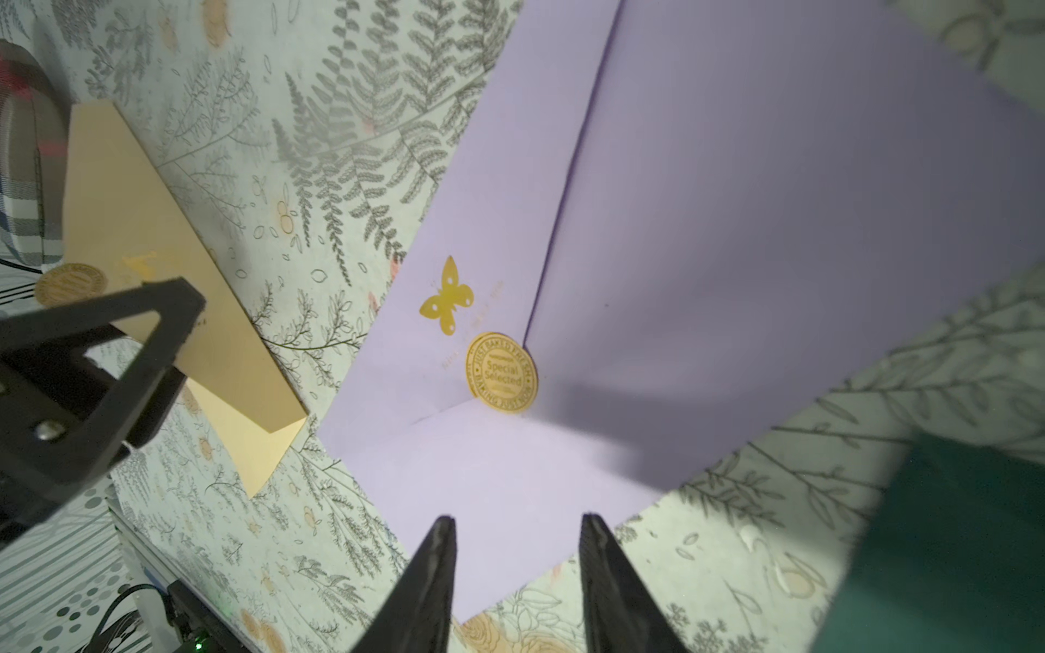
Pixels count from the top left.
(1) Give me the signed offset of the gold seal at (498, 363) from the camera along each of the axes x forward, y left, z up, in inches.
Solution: 4.8, 0.2, -0.5
